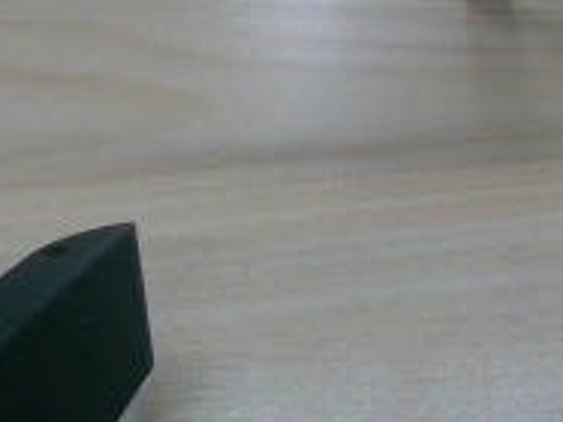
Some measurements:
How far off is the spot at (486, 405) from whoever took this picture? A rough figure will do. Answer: approx. 9 cm
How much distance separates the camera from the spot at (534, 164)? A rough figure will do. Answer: approx. 12 cm
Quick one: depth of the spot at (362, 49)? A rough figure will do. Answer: approx. 14 cm
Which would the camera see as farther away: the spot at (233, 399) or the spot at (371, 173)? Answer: the spot at (371, 173)
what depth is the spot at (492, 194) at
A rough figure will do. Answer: approx. 11 cm
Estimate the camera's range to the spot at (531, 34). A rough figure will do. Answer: approx. 14 cm
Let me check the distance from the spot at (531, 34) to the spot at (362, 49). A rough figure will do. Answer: approx. 4 cm
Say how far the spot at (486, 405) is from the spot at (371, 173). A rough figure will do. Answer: approx. 5 cm
